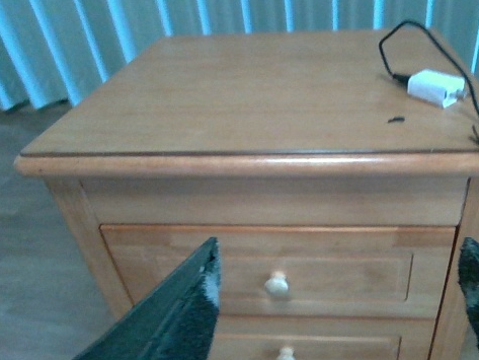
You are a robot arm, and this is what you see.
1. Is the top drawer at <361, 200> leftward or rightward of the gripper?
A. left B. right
B
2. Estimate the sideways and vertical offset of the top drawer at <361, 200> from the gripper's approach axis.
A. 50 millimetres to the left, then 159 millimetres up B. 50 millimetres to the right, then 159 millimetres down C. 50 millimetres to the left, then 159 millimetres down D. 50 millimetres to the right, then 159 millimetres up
B
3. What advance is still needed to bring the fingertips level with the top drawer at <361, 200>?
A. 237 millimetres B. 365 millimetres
A
